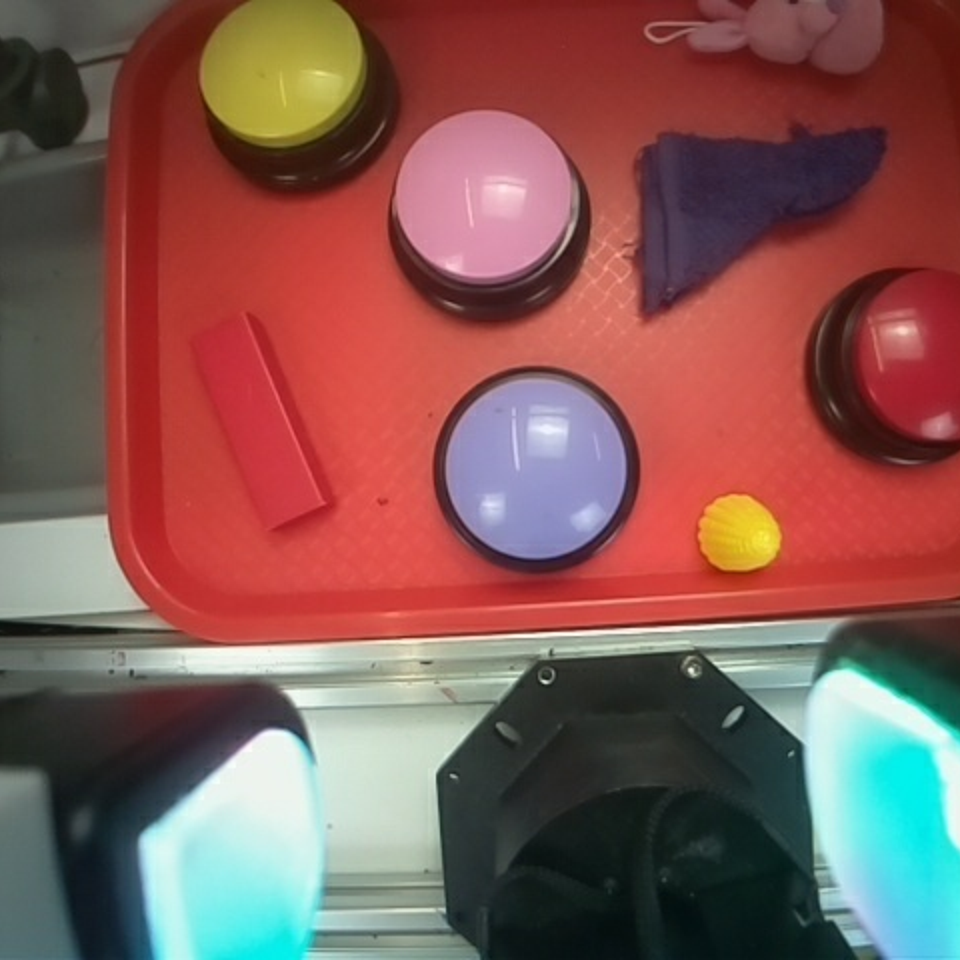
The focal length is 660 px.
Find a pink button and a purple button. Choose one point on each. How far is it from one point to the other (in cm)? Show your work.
Pink button: pixel (487, 201), depth ≈ 26.8 cm
Purple button: pixel (539, 467), depth ≈ 26.1 cm
Offset in the image plane ≈ 11.2 cm
Depth offset = 26.8 − 26.1 = 0.7 cm
Straight-line distance = √(offset in the image plane² + depth offset²) = √(11.2² + 0.7²) = 11.2 cm
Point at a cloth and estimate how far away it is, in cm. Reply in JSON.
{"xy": [735, 201], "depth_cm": 28.1}
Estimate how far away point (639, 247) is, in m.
0.296
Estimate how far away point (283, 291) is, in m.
0.296
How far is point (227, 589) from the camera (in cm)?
29.1
